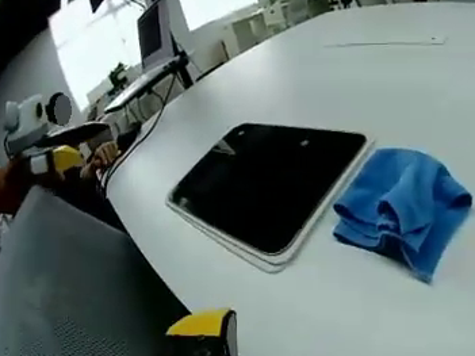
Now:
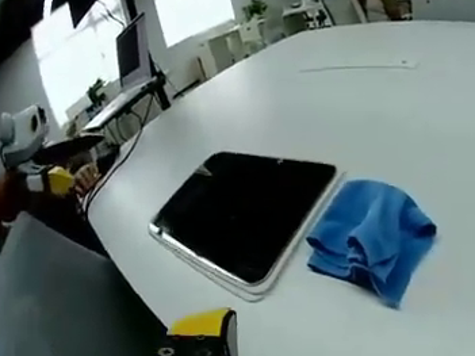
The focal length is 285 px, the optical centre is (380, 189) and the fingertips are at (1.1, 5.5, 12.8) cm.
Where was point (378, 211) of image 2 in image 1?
[411, 178]
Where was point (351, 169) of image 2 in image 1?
[380, 138]
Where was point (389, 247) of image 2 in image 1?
[422, 215]
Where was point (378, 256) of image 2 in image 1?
[411, 223]
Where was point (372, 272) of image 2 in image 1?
[404, 241]
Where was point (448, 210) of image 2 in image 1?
out of view
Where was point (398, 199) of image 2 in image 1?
[432, 168]
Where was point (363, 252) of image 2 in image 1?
[395, 218]
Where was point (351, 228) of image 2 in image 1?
[381, 194]
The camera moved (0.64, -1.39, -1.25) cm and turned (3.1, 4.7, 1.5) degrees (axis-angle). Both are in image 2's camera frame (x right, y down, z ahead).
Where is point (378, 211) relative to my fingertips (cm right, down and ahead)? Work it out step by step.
Match in image 1: (411, 178)
Lens distortion: small
Corrected for the turn = (411, 178) rotated by (-3.1, -4.7, -1.5) degrees = (387, 193)
Disparity in y = 193 - 211 = -18 px
Pixels from centre = 193 - 189 = 4 px
Depth = (focal length * move down - pixels from centre * move ahead) / disparity = (285 * (-1.39) - 4 * (-1.25)) / (-18) = (-396.15 - (-5)) / (-18) = -391.15 / (-18) = 21.7 cm
Right of the camera = (x - centre x) * depth / focal length = (378 - 380) * 21.7 / 285 = -0.2 cm
Down from the camera = (y - centre y) * depth / focal length = (211 - 189) * 21.7 / 285 = 1.7 cm
Offset = (right, down, depth) - fingertips = (-0.2, 1.7, 21.7) - (1.1, 5.5, 12.8) = (-1.3, -3.8, 8.9) cm
Between the fingers? no
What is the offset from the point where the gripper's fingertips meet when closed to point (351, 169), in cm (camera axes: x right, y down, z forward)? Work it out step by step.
Match in image 1: (380, 138)
Lens distortion: small
Corrected for the turn = (380, 138) rotated by (-3.1, -4.7, -1.5) degrees = (356, 154)
Disparity in y = 154 - 169 = -15 px
Pixels from centre = 154 - 189 = -35 px
Depth = (focal length * move down - pixels from centre * move ahead) / disparity = (285 * (-1.39) - (-35) * (-1.25)) / (-15) = (-396.15 - 43.75) / (-15) = -439.9 / (-15) = 29.3 cm
Right of the camera = (x - centre x) * depth / focal length = (351 - 380) * 29.3 / 285 = -3.0 cm
Down from the camera = (y - centre y) * depth / focal length = (169 - 189) * 29.3 / 285 = -2.1 cm
Offset = (right, down, depth) - fingertips = (-3.0, -2.1, 29.3) - (1.1, 5.5, 12.8) = (-4.1, -7.6, 16.5) cm
Between the fingers? no
